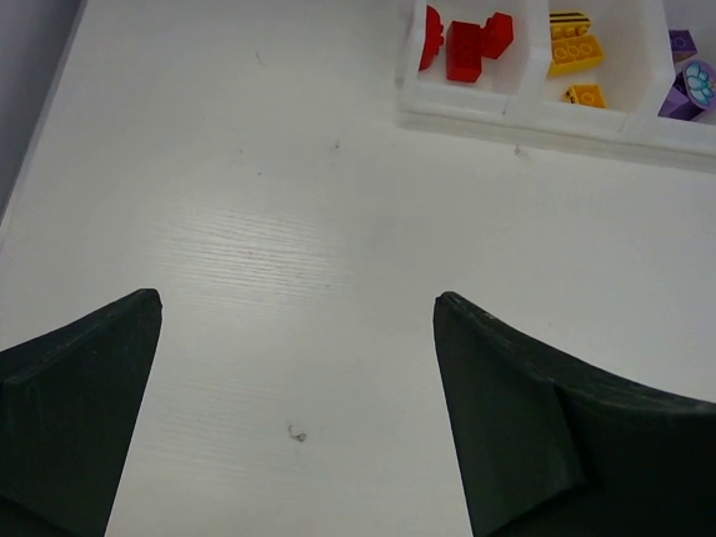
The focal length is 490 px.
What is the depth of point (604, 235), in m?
0.479
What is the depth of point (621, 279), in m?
0.465
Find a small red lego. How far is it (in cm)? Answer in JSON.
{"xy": [464, 36], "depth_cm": 51.3}
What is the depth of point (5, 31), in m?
0.466
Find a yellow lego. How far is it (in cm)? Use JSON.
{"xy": [581, 53], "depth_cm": 52.1}
